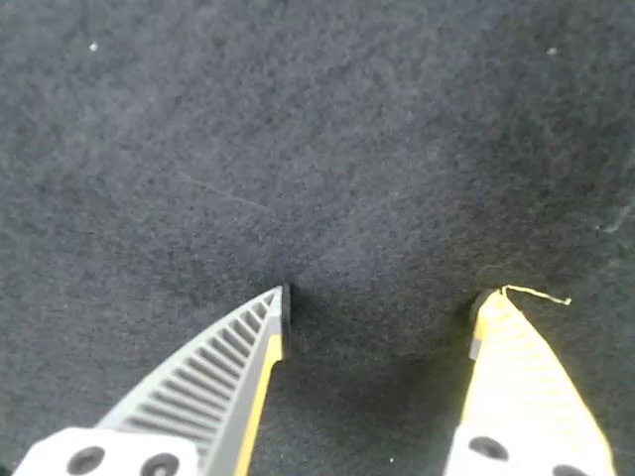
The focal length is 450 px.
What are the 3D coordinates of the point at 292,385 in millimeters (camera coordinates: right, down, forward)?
(-5, 53, 158)

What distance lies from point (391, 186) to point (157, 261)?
0.078m

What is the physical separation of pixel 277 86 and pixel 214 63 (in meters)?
0.018

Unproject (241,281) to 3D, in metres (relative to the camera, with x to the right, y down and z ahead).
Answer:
(-0.021, 0.016, 0.145)

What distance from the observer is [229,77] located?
12.1cm

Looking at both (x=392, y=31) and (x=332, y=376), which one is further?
(x=332, y=376)

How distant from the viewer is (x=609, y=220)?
117mm

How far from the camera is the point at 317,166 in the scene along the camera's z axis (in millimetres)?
127

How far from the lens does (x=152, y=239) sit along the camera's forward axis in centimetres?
14.3

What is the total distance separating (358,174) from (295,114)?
0.078 ft

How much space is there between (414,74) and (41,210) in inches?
4.65

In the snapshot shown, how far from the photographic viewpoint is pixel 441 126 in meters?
0.116

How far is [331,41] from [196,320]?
9.9cm

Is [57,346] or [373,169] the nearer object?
[373,169]

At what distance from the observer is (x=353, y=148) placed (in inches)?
4.83

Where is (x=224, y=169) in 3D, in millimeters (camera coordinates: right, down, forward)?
(-24, -18, 132)

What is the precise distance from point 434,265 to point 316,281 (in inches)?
1.36

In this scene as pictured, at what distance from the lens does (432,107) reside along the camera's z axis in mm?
114

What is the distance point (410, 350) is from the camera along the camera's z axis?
0.143 meters

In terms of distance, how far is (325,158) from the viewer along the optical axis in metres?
0.125
